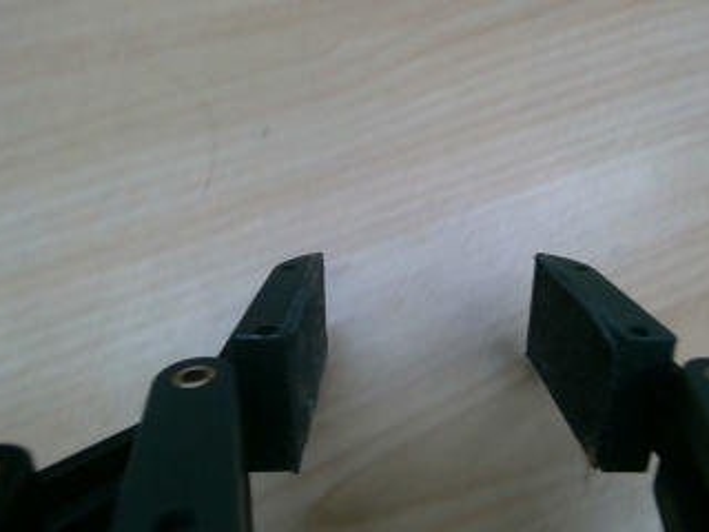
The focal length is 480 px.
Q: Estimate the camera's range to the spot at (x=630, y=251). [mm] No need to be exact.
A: 166 millimetres
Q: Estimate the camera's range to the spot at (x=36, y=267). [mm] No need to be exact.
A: 157 millimetres
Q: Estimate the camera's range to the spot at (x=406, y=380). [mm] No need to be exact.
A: 143 millimetres
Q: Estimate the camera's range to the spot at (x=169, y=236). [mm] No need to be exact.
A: 162 millimetres
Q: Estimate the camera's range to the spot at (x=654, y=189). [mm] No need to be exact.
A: 176 millimetres
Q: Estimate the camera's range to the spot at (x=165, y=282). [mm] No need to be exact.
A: 156 millimetres
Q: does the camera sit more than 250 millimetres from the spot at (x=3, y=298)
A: no
